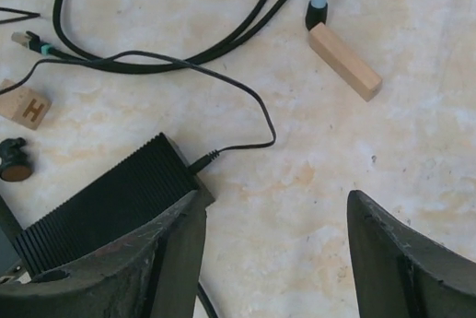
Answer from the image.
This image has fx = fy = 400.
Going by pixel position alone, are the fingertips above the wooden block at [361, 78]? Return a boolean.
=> false
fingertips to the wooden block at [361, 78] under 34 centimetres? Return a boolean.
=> true
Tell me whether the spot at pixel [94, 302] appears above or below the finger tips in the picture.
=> below
